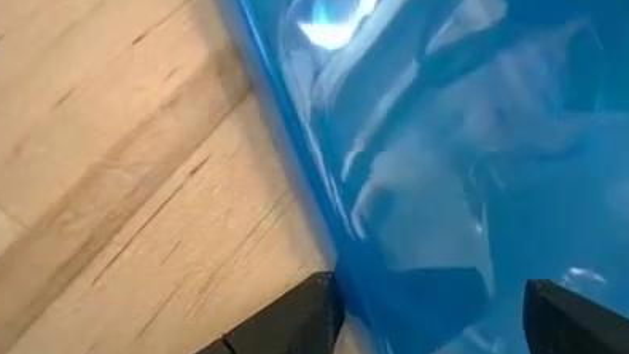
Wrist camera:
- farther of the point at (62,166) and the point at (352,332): The point at (352,332)
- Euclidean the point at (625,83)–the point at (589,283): 2.3 inches
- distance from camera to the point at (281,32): 3.8 inches
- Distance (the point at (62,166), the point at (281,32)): 1.7 inches
